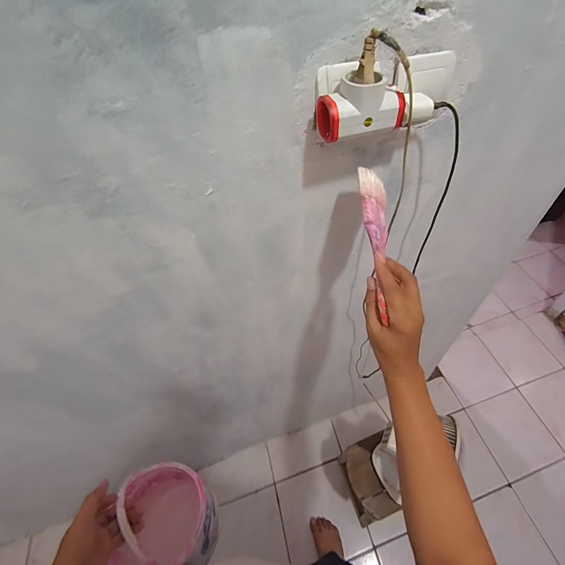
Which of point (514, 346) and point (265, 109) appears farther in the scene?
point (514, 346)

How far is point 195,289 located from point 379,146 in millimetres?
370

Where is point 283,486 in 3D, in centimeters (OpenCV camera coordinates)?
(1.8, 83.5, 131.8)

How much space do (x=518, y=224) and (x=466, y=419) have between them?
3.446 feet

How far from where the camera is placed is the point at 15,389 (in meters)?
0.612

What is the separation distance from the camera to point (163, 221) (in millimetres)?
420

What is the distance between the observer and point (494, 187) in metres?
0.560

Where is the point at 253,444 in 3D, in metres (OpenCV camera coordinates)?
(-0.115, 0.700, 1.402)

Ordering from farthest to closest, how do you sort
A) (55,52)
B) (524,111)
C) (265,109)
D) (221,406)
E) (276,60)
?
(221,406), (524,111), (265,109), (276,60), (55,52)

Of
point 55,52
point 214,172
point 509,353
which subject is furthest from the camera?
point 509,353

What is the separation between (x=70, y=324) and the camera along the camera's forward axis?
52.5cm

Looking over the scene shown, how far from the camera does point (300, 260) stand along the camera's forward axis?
0.552 metres

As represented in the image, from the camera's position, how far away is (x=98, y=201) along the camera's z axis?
37.8 cm

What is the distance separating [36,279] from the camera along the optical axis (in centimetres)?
44.3

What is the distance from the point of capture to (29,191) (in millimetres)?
352

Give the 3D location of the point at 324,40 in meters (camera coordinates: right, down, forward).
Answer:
(0.045, -0.252, 0.299)

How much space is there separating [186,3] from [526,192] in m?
0.701

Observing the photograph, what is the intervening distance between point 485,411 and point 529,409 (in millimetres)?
192

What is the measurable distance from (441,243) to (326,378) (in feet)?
1.952

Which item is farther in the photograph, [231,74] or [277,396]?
[277,396]

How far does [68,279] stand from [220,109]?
312 millimetres

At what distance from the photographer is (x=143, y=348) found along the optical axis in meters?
0.643

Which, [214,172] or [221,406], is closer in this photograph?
[214,172]
